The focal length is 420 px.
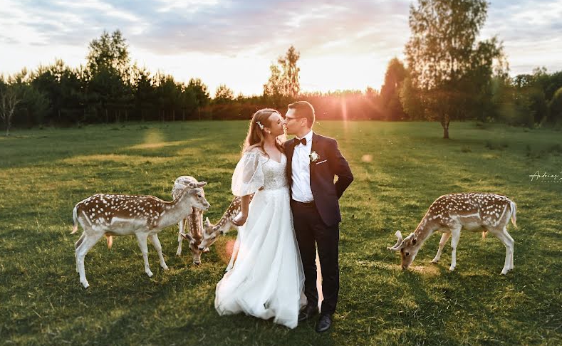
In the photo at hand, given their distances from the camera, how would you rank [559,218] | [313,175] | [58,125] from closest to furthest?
[313,175], [559,218], [58,125]

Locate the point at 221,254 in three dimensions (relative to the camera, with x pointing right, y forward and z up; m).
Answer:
(-1.30, 9.14, -1.78)

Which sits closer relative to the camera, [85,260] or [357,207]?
[85,260]

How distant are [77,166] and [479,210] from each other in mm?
18342

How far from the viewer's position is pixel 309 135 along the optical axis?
5.83 metres

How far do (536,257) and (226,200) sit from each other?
29.1 ft

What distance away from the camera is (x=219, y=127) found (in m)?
48.1

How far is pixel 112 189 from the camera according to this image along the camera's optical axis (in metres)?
15.4

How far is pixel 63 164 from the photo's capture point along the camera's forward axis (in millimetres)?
21090

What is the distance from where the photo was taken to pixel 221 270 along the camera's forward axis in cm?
813

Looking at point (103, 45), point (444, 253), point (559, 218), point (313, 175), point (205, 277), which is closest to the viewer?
point (313, 175)

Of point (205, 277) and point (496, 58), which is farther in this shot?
point (496, 58)

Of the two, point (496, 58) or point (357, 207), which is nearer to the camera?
point (357, 207)

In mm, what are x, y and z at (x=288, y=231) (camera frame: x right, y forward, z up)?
(116, 6090, -846)

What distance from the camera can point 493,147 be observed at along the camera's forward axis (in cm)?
3097

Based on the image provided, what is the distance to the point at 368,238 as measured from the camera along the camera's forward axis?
1032 centimetres

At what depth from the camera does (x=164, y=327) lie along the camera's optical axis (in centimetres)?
603

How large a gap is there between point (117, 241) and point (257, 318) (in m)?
5.00

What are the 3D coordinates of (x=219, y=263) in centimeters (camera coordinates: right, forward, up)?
(-126, 863, -185)

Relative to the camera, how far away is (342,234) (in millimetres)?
10547

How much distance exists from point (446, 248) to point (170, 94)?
61771 millimetres

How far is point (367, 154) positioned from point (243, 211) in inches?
834

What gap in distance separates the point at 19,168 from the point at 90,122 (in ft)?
142
